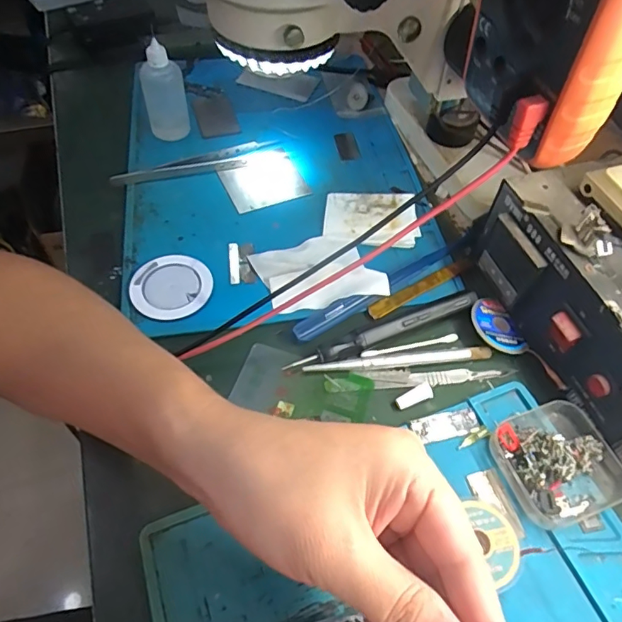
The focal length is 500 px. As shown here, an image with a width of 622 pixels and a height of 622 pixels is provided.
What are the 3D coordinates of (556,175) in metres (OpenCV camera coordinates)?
(0.163, -0.090, 0.323)

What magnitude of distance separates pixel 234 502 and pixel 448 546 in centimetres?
8.0

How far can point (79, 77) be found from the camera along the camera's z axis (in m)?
0.514

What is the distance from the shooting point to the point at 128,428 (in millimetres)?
234

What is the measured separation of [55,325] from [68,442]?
2.979ft

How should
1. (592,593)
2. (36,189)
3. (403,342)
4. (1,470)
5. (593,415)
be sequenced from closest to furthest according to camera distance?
(592,593) < (593,415) < (403,342) < (1,470) < (36,189)

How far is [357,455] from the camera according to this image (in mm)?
191

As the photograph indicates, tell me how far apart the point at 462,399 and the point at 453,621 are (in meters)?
0.161

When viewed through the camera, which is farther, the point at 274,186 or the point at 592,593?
the point at 274,186

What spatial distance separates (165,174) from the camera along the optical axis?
1.389ft

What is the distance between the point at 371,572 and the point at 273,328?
194mm

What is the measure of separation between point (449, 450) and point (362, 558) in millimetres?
138

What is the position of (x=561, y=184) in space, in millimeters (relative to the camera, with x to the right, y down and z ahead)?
(162, -82, 315)

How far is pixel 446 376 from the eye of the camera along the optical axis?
330mm

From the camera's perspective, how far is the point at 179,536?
266mm

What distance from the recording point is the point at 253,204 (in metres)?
0.413

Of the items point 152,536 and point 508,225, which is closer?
point 152,536

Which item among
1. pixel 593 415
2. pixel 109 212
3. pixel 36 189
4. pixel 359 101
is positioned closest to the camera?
pixel 593 415

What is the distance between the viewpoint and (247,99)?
19.60 inches

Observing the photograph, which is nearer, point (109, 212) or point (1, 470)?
point (109, 212)

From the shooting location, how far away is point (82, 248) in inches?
15.31

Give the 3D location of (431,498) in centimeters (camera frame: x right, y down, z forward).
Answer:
(4.5, 7.0, 18.5)

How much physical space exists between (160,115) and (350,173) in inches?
6.94
